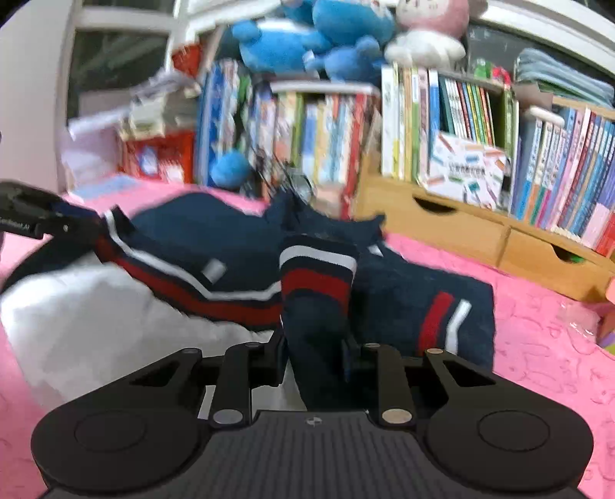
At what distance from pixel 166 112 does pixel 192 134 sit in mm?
79

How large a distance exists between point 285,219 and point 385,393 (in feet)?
1.162

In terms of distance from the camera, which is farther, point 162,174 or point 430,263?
point 162,174

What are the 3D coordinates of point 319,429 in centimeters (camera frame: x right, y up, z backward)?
(0.1, -3.4, -5.4)

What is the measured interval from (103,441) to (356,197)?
1.515 feet

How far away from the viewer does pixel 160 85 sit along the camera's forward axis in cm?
48.8

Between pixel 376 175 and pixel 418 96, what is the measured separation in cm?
16.5

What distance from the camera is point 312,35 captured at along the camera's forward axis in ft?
1.342

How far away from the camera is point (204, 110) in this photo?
51.0 centimetres

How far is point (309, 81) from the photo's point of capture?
44.7 cm

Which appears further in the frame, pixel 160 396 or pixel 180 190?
pixel 180 190

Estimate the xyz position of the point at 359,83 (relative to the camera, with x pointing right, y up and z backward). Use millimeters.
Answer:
(81, 325, -440)

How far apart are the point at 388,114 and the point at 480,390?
0.491 metres

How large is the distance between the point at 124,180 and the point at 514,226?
88.6 cm

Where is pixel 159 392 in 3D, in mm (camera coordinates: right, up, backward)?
(-39, -32, -61)

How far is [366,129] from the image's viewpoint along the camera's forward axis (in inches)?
16.78

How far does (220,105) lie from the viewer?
50.0 centimetres

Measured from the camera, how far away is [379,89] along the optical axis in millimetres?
444

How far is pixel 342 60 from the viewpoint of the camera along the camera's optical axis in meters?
0.412

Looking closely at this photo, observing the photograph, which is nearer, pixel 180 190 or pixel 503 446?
pixel 503 446

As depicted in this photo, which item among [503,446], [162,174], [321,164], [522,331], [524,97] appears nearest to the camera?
[503,446]

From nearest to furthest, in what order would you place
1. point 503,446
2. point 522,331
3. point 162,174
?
point 503,446
point 522,331
point 162,174

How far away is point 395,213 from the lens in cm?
43.4
